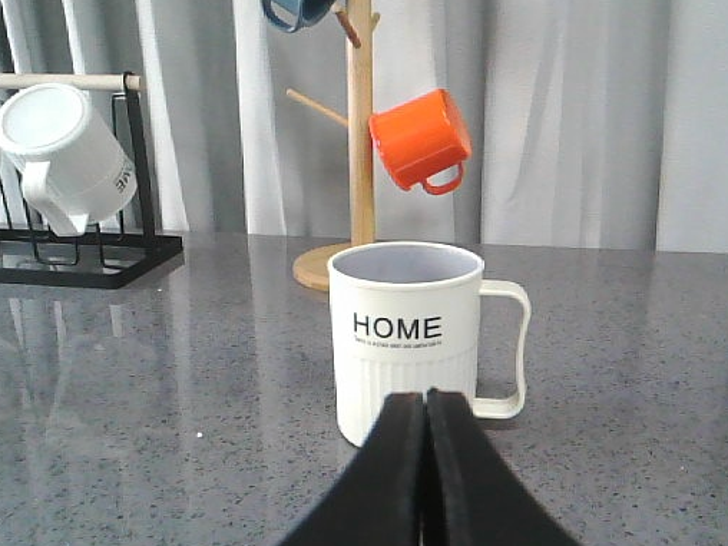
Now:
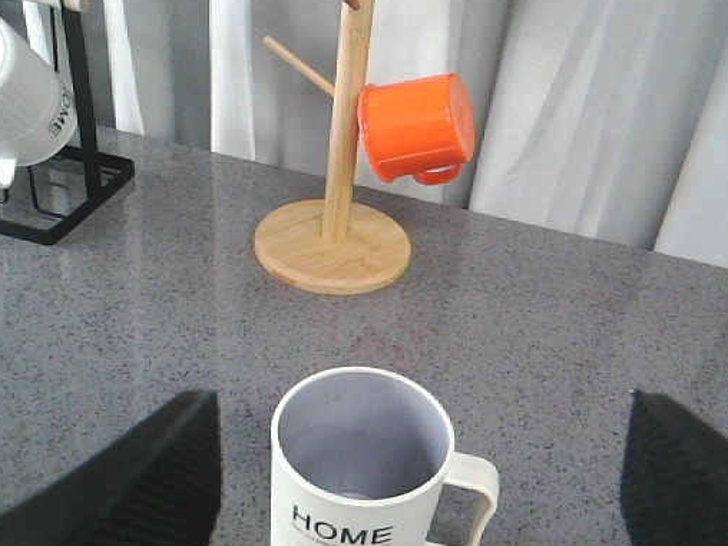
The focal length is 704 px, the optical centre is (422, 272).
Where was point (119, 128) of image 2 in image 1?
[166, 228]
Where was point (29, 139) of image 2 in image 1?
[100, 190]
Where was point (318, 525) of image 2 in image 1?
[377, 323]
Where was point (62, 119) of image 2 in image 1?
[125, 178]
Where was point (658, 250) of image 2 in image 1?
[659, 248]
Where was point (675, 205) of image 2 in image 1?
[663, 202]
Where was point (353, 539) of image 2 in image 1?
[408, 332]
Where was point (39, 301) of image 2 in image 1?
[110, 316]
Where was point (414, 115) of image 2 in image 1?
[417, 122]
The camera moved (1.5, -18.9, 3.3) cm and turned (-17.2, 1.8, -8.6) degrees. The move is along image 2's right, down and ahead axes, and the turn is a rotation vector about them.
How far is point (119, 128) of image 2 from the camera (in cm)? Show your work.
Same point in image 1: (166, 228)
Lens distortion: small
Without the rotation = (166, 228) rotated by (17.2, -1.8, 8.6) degrees = (147, -41)
Shift in y = -41 - 128 = -169 px
Pixels from centre = -41 - 272 = -313 px
Depth = (focal length * move down - pixels from centre * move ahead) / shift = (704 * (-18.9) - (-313) * 3.3) / (-169) = (-13305.6 - (-1032.9)) / (-169) = -12272.7 / (-169) = 72.6 cm
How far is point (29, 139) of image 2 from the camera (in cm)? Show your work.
Same point in image 1: (100, 190)
Lens distortion: small
Without the rotation = (100, 190) rotated by (17.2, -1.8, 8.6) degrees = (74, -99)
Shift in y = -99 - 139 = -238 px
Pixels from centre = -99 - 272 = -371 px
Depth = (focal length * move down - pixels from centre * move ahead) / shift = (704 * (-18.9) - (-371) * 3.3) / (-238) = (-13305.6 - (-1224.3)) / (-238) = -12081.3 / (-238) = 50.8 cm
